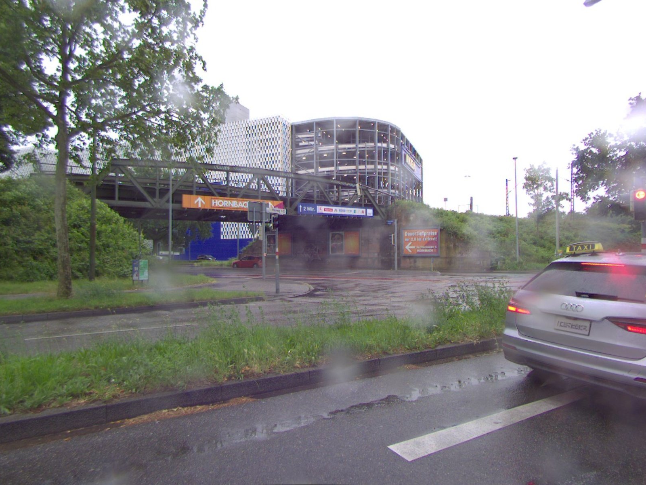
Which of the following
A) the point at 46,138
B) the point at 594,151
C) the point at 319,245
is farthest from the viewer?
the point at 594,151

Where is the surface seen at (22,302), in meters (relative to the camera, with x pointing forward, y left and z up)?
(10.00, 7.76, -1.50)

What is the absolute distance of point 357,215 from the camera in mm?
41312

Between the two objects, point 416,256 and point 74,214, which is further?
point 416,256

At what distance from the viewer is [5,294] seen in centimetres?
1202

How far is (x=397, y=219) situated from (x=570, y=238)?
2537 centimetres

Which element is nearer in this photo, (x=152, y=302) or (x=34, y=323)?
(x=34, y=323)

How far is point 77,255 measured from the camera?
21038 millimetres

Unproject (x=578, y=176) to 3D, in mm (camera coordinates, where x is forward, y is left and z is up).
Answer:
(61620, -38651, 9596)

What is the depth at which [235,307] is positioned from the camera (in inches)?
529

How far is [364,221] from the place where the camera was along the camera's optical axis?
1770 inches

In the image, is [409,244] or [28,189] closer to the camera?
[28,189]

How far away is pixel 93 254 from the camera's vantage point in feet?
70.7

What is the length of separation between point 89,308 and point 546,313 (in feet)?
34.2

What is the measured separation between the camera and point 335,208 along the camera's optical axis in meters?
39.5

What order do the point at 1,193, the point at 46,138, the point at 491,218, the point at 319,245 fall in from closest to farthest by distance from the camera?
the point at 46,138 → the point at 1,193 → the point at 319,245 → the point at 491,218

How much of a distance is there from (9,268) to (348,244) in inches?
1213

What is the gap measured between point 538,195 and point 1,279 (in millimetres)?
50436

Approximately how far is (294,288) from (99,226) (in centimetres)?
1370

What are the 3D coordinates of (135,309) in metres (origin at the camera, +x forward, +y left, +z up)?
(10.90, 5.24, -1.79)

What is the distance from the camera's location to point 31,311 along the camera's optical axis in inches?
372

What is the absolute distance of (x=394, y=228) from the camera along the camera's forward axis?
42.1m

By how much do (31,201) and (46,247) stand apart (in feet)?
17.1
